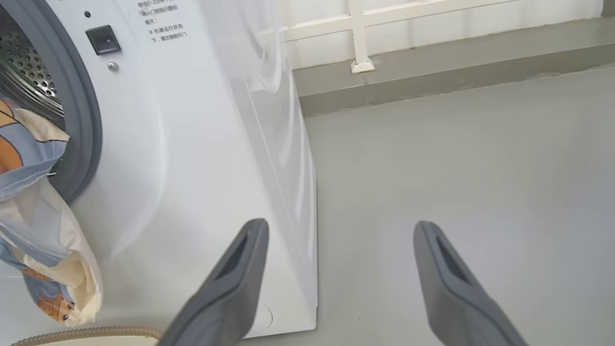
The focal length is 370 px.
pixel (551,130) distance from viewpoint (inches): 31.6
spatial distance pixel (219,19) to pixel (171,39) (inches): 1.7
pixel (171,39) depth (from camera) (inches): 11.5
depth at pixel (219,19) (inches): 12.0
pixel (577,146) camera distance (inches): 29.1
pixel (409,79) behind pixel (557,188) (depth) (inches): 14.6
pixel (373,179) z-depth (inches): 31.9
